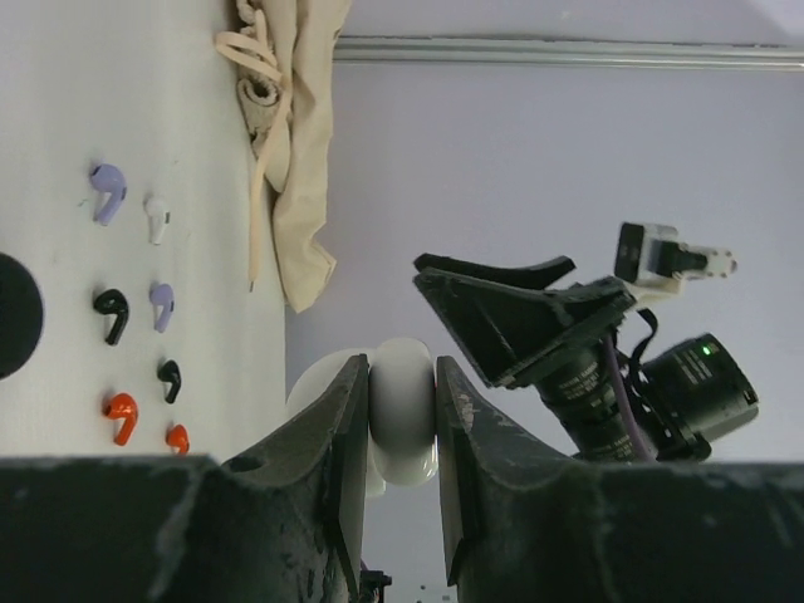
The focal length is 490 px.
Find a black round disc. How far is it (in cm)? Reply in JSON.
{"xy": [20, 300], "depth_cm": 18.3}
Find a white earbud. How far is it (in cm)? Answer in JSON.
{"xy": [157, 210], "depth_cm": 32.4}
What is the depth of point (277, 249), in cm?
69.0
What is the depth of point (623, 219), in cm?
83.2
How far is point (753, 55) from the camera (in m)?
0.813
